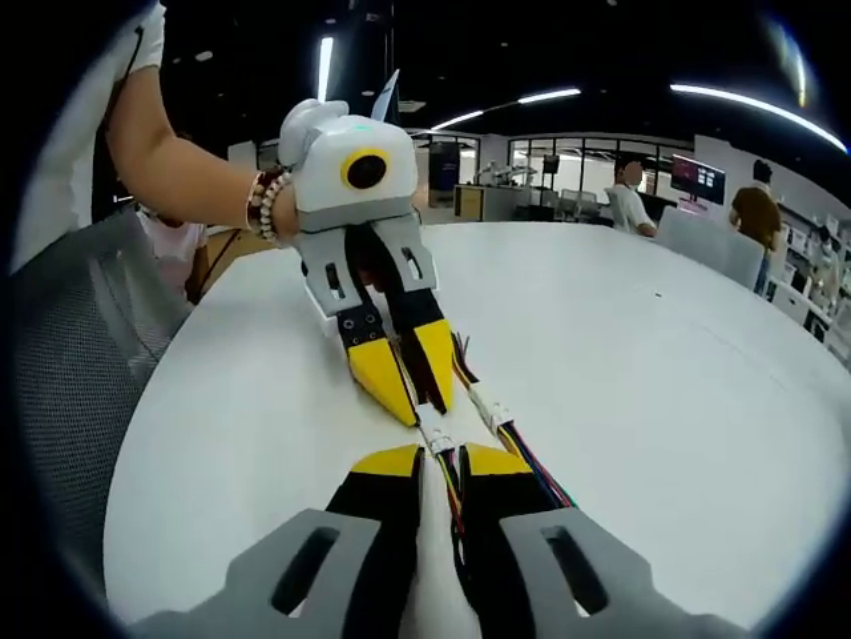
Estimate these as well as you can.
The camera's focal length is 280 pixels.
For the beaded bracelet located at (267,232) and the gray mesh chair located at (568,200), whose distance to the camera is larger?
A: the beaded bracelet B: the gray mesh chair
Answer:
B
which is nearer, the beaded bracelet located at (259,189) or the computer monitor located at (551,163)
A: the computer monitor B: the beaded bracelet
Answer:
B
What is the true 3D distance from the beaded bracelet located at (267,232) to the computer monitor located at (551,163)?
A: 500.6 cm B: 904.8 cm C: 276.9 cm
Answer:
A
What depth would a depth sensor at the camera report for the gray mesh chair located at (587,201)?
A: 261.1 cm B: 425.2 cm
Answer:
B
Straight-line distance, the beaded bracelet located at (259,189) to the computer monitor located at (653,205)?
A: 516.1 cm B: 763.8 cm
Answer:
A
